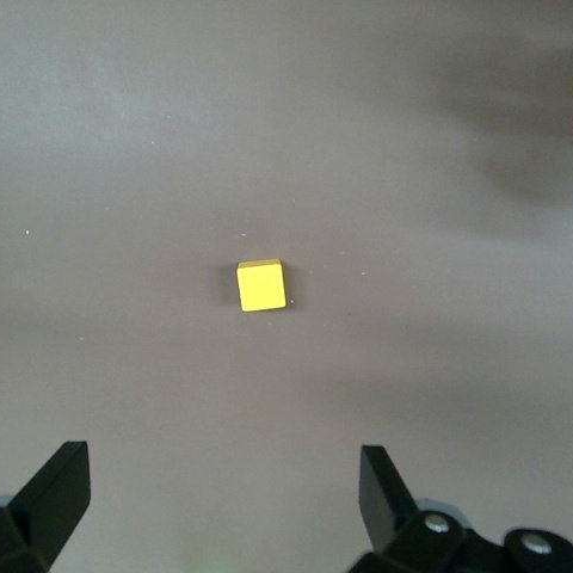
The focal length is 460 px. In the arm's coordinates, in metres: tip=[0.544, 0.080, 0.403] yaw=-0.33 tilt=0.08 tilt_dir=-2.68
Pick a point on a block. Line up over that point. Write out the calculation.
Block: pixel (263, 287)
Where the gripper would land: (263, 287)
Offset right in the picture ≈ 0.000 m
Offset up in the picture ≈ 0.001 m
Picture right, in the arm's axes = (cos(yaw), sin(yaw)) = (cos(-0.33), sin(-0.33)) = (0.946, -0.324)
Picture up, in the arm's axes = (-sin(yaw), cos(yaw)) = (0.324, 0.946)
Move = offset right * picture right + offset up * picture up = 0.000 * (0.946, -0.324) + 0.001 * (0.324, 0.946) = (0.000, 0.001) m
New position = tip + move = (0.544, 0.080) + (0.000, 0.001) = (0.544, 0.081) m
Distance to move = sqrt(0.000^2 + 0.001^2) = 0.001 m
Lined up to begin with (within 0.02 m)? 0.001 < 0.02, so yes
